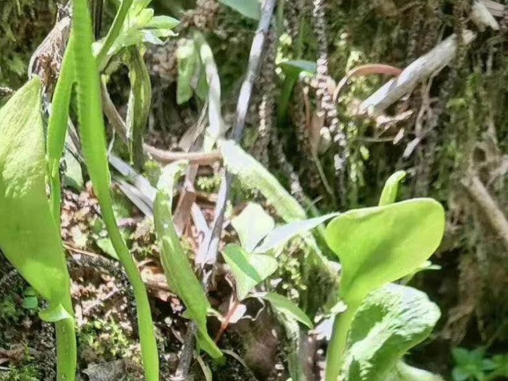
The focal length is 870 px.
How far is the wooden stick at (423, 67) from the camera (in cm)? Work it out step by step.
Opposite edges: (361, 114), (472, 32)
Actual size ≈ 5.3 cm
Size in the image = √((472 - 361)² + (114 - 32)²) = 138 px
Distance from the camera = focal length × actual size / size in the image = 870 × 5.3 / 138 = 33.4 cm
